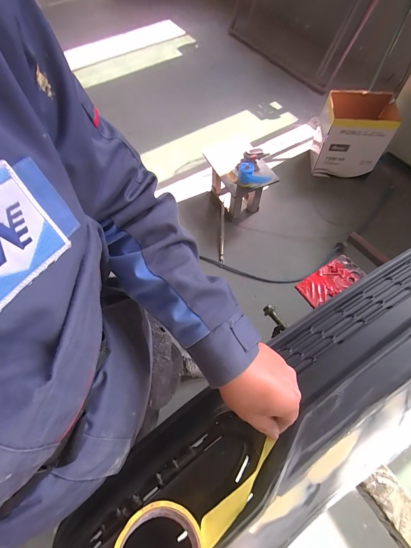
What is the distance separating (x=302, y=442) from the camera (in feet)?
0.986

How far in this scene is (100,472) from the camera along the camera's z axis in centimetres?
26.9

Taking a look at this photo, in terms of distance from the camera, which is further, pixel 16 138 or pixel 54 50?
pixel 54 50

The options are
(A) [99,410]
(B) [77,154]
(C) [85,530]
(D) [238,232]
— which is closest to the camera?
(B) [77,154]

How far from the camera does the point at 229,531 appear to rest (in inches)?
11.02

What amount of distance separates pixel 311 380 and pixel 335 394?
1.16 inches

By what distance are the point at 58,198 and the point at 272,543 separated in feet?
1.308

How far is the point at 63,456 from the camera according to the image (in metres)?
0.238

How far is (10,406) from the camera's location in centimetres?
14.7

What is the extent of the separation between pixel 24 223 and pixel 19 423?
4.41 inches

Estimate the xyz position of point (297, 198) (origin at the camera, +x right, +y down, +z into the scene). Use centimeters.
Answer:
(53.9, -44.1, 155.7)

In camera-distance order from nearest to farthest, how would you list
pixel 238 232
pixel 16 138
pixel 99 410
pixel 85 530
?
pixel 16 138, pixel 99 410, pixel 85 530, pixel 238 232

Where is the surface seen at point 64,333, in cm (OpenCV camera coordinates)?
(-9.2, 3.9, 17.2)

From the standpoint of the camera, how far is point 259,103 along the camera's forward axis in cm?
196.8

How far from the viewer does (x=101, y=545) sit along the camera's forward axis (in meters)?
0.319

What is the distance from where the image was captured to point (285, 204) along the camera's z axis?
1.551 metres

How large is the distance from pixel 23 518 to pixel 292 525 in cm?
27.2

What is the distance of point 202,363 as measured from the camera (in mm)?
274

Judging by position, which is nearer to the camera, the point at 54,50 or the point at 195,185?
the point at 54,50

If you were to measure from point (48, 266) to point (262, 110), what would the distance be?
225.6 centimetres

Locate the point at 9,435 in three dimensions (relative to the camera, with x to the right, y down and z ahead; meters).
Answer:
(-0.104, 0.086, 0.141)

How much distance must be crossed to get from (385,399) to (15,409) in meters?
0.355
